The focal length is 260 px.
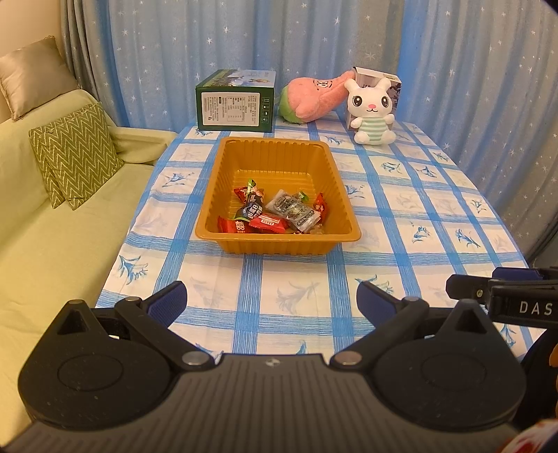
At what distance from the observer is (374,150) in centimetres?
63.4

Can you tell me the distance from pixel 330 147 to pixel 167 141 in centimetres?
76.2

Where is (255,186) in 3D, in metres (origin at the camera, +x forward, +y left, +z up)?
(0.444, 0.029, 0.057)

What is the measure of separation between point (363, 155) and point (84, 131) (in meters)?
1.121

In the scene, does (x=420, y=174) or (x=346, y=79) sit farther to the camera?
(x=346, y=79)

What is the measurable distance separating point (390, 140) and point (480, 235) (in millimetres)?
334

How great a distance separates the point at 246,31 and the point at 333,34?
323 millimetres

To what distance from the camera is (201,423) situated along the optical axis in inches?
1.50

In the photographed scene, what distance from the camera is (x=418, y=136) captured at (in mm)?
760

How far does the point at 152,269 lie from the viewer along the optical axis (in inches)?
13.51

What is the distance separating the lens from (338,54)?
2.603ft

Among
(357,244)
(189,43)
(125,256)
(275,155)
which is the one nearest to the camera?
(125,256)

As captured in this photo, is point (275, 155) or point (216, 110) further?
point (216, 110)

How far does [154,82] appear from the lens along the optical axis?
1.040 metres

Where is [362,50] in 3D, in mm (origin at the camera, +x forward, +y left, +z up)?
(696, -304, 568)

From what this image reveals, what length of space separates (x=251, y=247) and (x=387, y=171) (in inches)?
15.53

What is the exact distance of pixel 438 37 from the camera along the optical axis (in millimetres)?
600

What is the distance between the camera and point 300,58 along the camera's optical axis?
32.53 inches

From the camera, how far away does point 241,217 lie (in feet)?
1.252

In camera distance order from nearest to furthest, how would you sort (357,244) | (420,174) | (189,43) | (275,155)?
(357,244), (275,155), (420,174), (189,43)

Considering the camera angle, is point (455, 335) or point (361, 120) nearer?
point (455, 335)

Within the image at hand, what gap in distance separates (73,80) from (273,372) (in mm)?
1582

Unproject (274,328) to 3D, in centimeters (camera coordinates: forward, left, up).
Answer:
(29.7, -0.4, -13.0)
